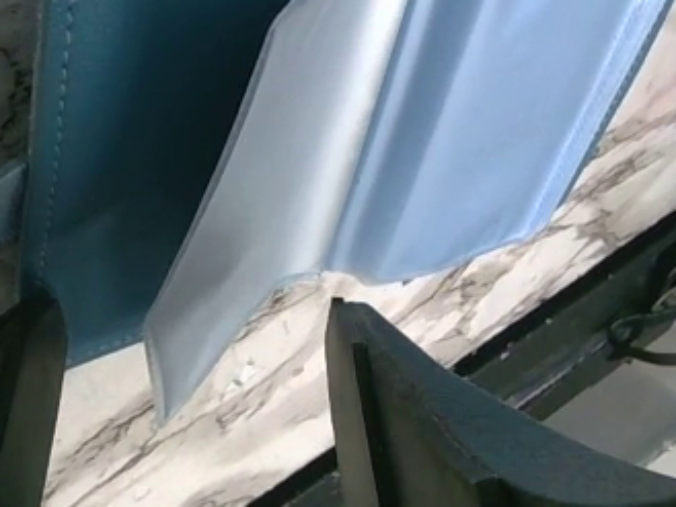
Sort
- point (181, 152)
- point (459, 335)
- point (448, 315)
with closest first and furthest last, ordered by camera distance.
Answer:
point (181, 152) < point (448, 315) < point (459, 335)

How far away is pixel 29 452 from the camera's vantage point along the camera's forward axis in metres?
0.12

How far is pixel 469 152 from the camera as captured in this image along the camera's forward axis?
16.1cm

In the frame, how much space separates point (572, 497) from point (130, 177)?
0.289 feet

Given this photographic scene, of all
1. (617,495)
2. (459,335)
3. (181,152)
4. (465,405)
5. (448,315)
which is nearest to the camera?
(617,495)

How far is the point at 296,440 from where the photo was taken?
27.5cm

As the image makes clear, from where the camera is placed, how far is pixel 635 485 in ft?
0.23

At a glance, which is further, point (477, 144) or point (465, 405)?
point (477, 144)

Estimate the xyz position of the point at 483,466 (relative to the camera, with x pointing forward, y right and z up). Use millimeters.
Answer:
(76, 13, -19)

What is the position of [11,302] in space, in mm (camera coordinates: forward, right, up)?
(144, -61, -9)

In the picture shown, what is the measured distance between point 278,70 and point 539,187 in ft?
0.30

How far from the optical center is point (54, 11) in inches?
3.95

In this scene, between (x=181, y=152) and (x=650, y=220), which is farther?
(x=650, y=220)

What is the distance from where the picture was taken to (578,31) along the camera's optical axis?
0.16 metres

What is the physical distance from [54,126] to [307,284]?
10.4cm

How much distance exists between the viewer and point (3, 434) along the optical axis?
10.5 cm

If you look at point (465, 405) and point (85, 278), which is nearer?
point (465, 405)

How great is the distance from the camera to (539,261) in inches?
11.90

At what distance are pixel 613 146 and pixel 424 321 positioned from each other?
8.3cm

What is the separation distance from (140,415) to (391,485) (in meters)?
0.12

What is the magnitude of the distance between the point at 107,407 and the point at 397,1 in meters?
0.12

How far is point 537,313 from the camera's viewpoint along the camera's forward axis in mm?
354

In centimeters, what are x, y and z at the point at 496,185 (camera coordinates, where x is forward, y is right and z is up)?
(17.8, 3.3, 1.5)
